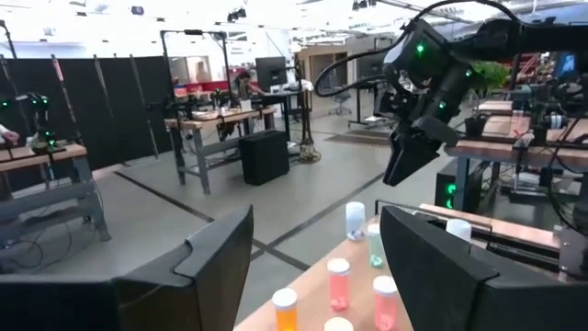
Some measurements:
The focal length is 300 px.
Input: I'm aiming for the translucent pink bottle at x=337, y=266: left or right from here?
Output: Right
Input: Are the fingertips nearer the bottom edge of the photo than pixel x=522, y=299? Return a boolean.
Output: False
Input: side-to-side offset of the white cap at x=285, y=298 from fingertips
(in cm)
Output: Left 2.2 centimeters
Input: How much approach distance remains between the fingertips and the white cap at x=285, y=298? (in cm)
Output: 15.4 centimeters
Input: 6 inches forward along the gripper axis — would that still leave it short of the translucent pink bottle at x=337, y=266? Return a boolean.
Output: True
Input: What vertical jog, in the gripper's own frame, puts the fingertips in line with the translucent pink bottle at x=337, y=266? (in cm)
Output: Down 18.1 centimeters
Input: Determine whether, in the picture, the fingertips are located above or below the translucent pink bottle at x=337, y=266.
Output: Above
